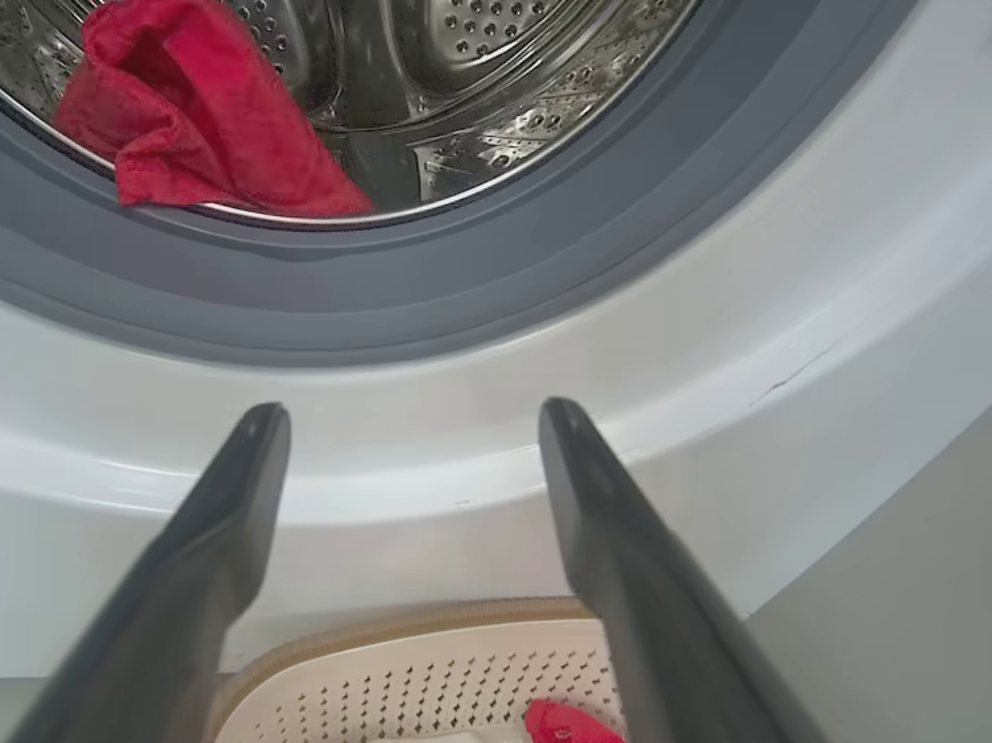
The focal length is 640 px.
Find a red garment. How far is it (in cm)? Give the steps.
Position in the image: (181, 107)
Endpoints: (118, 192), (279, 77)
Span in pixels = sqrt((279 - 118)^2 + (192 - 77)^2) = 198 px
Actual span: about 7.9 cm
Distance = focal length * actual span / span in pixels = 640 * 7.9 / 198 = 25.5 cm
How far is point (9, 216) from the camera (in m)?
0.207
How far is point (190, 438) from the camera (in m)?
0.274
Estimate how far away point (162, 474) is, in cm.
28.0
